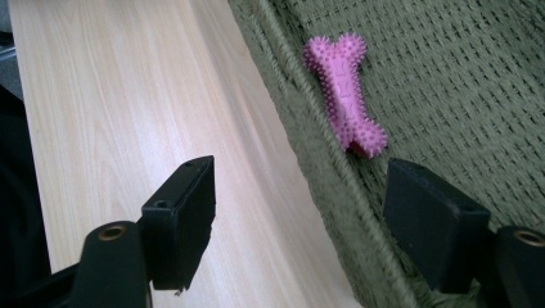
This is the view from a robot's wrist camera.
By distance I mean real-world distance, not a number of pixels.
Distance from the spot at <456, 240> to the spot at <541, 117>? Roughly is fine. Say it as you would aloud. Twenty-seven centimetres
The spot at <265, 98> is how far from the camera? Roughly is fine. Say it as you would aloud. Twenty-eight centimetres
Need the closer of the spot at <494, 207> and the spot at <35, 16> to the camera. The spot at <494, 207>
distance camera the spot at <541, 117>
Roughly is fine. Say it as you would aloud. Twenty-five centimetres
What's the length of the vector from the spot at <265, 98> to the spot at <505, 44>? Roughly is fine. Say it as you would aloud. Twenty-four centimetres
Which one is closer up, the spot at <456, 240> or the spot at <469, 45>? The spot at <456, 240>
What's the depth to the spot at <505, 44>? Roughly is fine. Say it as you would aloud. Twenty-seven centimetres
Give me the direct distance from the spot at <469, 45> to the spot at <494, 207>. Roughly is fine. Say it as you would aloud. Sixteen centimetres
